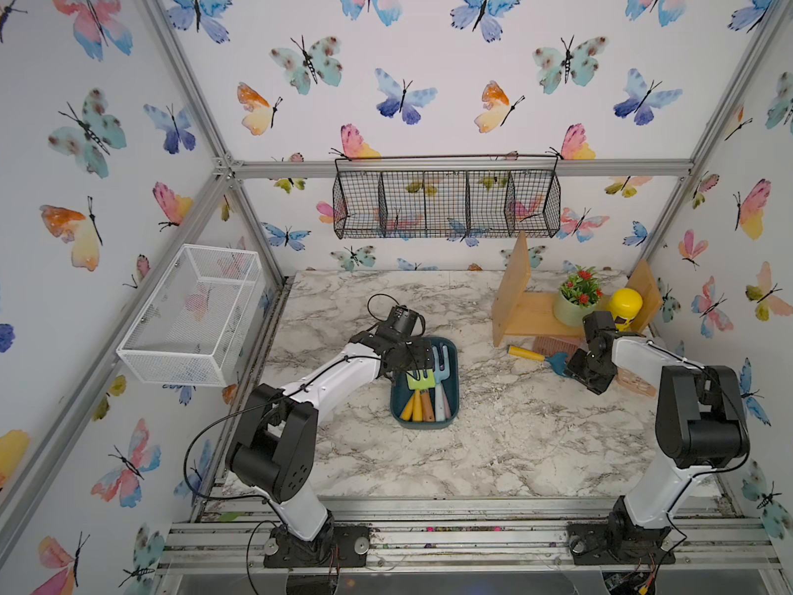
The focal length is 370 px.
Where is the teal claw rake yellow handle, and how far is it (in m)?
(417, 398), 0.921 m
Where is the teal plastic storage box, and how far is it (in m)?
(400, 392), 0.958 m
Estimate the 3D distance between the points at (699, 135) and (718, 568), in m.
0.96
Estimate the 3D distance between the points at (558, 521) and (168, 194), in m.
1.08
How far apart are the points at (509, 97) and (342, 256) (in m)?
0.67
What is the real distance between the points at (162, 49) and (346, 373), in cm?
75.7
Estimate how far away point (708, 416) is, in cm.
51.1
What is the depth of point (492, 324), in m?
1.11
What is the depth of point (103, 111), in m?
0.65
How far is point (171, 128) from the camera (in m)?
0.79
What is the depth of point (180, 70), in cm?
77.0
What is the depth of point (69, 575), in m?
0.56
